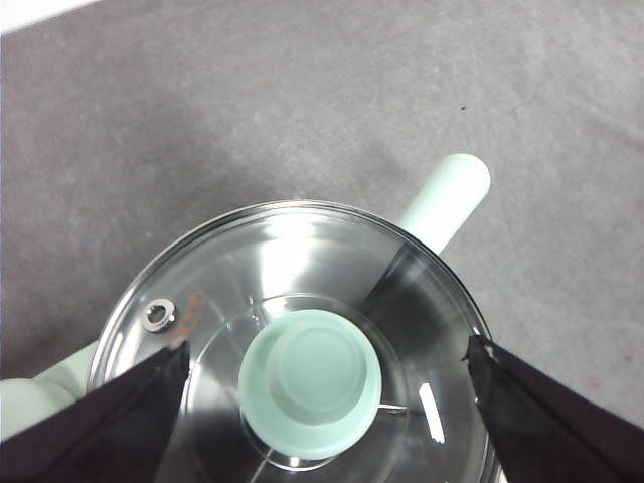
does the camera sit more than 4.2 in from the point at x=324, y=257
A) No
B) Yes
B
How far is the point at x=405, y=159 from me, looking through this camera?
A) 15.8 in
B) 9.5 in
A
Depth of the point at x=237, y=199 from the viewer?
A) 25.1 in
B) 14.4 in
B
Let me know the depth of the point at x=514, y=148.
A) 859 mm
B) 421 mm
B
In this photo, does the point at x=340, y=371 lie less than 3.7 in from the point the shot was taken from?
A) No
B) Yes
A
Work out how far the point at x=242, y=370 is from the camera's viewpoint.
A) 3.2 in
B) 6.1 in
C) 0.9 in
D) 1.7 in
B
